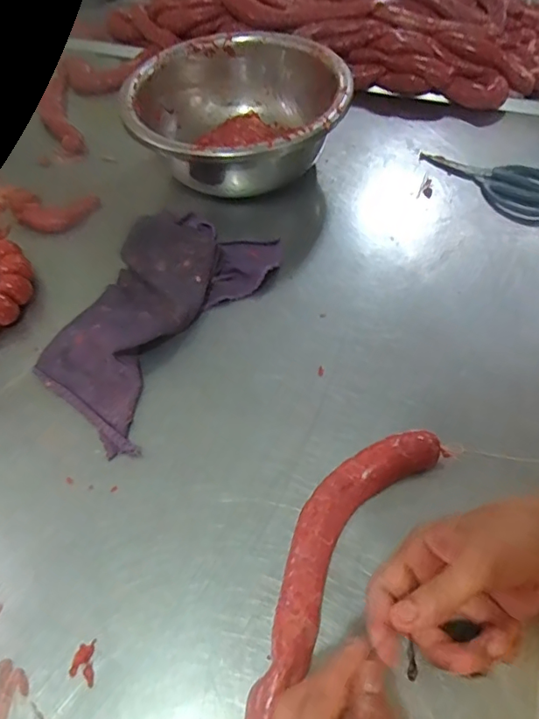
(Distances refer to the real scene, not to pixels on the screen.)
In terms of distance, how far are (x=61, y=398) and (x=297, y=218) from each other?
37.2 cm

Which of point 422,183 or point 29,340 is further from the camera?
point 422,183

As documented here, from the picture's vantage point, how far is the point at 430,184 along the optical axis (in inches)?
26.60

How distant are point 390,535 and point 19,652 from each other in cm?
30.4

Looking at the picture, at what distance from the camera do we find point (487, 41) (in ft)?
2.480

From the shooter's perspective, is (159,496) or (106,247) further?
(106,247)

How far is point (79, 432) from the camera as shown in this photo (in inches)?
19.47

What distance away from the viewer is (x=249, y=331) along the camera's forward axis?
54.6cm

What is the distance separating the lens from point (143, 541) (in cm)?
43.0

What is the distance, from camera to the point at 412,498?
0.440 meters

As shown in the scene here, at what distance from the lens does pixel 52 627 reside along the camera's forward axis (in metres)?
0.396

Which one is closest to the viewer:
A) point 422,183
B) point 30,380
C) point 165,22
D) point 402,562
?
point 402,562

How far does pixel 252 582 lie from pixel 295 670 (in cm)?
7.7

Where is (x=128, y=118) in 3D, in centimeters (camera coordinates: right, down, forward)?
(-17.4, -29.6, 62.2)

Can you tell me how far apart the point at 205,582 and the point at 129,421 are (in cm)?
16.7

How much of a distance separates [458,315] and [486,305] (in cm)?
3.4

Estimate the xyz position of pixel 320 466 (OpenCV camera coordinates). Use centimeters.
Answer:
(4.6, 9.7, 45.7)

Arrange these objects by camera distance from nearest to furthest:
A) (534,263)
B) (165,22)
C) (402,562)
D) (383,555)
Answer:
(402,562), (383,555), (534,263), (165,22)

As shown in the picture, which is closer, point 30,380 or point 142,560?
point 142,560

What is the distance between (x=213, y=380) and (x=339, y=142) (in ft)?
1.438

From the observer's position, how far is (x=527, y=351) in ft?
1.741

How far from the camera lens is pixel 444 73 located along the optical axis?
763 millimetres

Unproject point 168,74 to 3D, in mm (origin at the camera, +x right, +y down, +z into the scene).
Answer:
(-138, -388, 690)
